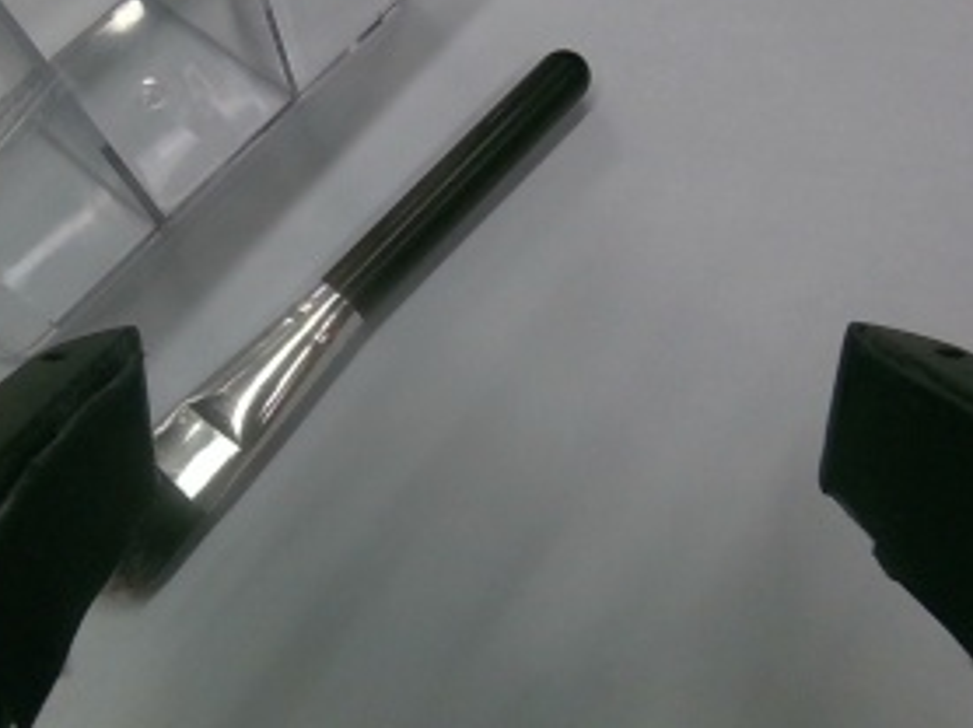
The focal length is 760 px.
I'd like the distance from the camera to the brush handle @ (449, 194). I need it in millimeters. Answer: 152
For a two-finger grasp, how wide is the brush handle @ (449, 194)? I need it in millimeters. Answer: 11
